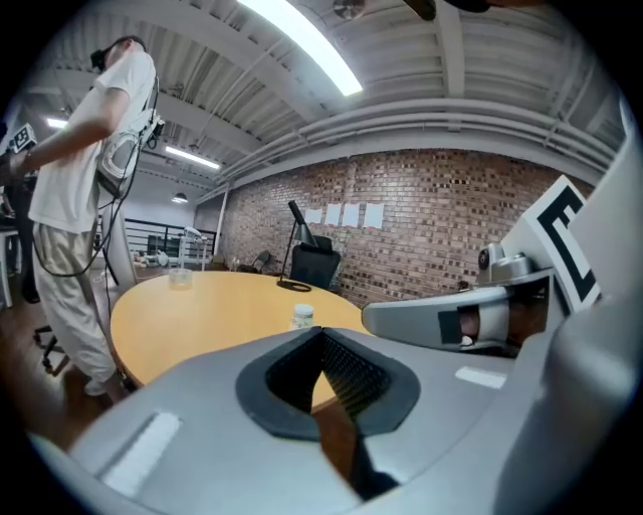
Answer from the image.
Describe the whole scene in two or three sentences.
A round wooden table stands in an industrial-looking room with a brick wall, exposed ceiling pipes and bright strip lights. A person in a white T-shirt and light trousers stands on the left, wearing a bag with cables hanging from it. Parts of a grey gripper device fill the foreground, with a black-and-white marker on the right.
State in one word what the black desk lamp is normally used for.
Lighting
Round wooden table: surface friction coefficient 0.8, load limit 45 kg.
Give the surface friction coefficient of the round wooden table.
0.8
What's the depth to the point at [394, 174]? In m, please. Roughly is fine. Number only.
1.6
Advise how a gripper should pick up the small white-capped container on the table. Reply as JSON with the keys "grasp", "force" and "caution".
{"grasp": "close the jaws around the sides of the body, below the cap", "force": "gentle but firm", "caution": "keep it upright and avoid twisting the cap"}
